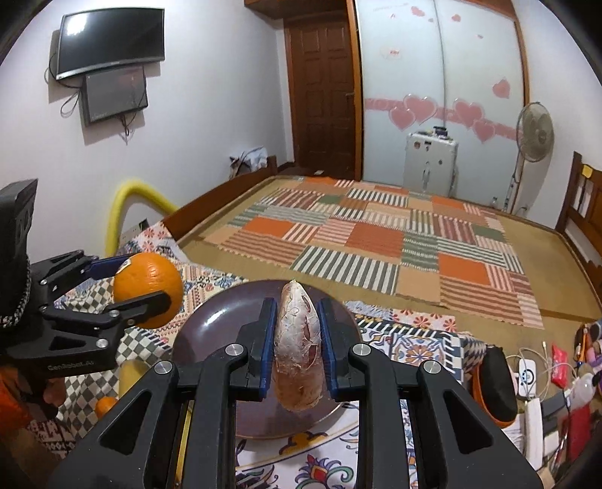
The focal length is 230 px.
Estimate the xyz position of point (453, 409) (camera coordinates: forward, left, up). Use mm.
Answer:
(46, -49, -49)

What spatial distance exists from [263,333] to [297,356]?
1.7cm

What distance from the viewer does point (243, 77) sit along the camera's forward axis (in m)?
1.693

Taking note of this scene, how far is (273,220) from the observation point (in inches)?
35.23

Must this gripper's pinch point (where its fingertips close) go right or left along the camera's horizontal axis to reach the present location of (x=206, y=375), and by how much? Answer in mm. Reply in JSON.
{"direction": "left", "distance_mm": 30}

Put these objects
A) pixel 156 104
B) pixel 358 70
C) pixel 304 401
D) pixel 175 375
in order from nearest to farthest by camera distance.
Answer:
pixel 175 375 → pixel 304 401 → pixel 156 104 → pixel 358 70

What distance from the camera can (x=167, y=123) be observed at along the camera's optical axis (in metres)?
1.190

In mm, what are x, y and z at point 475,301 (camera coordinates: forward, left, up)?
(465, -478, -136)

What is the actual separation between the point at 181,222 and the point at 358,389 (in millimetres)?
891

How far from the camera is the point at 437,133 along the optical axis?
1281 millimetres

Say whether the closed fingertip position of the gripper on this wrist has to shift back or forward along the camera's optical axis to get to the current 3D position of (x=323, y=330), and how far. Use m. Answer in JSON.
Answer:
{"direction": "back", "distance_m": 0.033}

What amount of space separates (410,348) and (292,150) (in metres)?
2.867

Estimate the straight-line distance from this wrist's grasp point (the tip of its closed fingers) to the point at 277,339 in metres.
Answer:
0.035

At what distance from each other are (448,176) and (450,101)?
0.696 m

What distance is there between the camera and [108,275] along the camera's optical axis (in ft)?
0.540

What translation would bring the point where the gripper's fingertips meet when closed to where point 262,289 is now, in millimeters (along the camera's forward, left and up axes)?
(159, 41, -13)

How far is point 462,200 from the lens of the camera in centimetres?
159.8

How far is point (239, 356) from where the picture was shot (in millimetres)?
76

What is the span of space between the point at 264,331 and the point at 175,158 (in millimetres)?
1612

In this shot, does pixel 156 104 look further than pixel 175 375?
Yes

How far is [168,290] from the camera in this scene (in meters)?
0.162

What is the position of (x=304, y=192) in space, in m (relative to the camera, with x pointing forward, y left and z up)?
(1.122, -0.051, 0.286)

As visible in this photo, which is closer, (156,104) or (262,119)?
(156,104)

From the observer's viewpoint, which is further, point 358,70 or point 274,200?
point 358,70

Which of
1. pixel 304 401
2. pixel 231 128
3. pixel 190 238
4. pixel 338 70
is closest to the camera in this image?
pixel 304 401

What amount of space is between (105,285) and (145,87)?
1.233m

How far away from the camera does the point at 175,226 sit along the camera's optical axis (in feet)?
2.582
